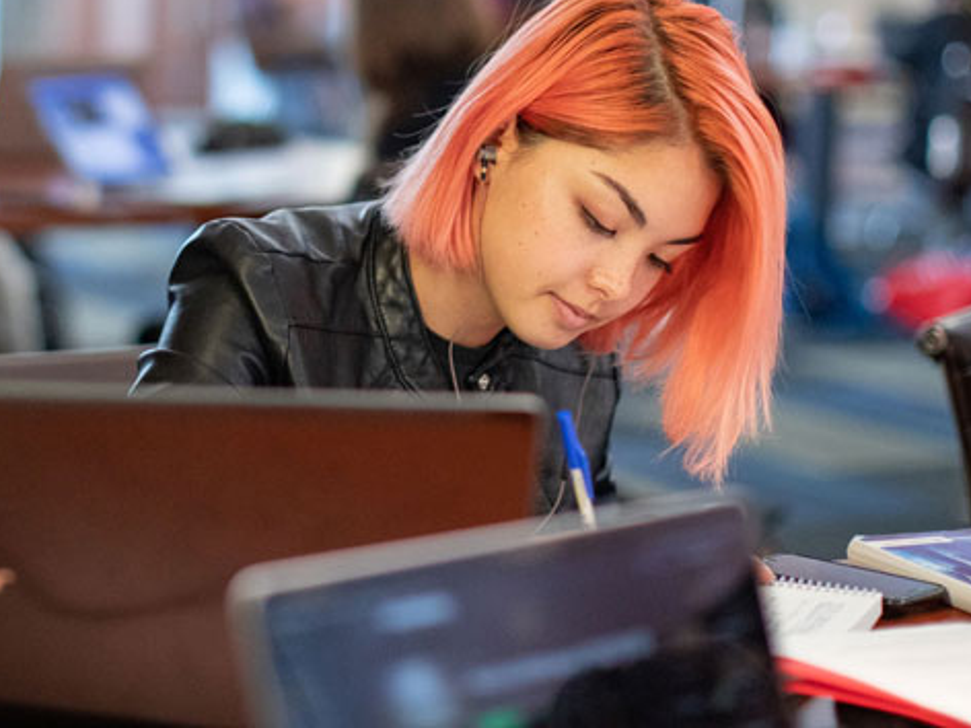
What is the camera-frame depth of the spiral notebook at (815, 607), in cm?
127.4
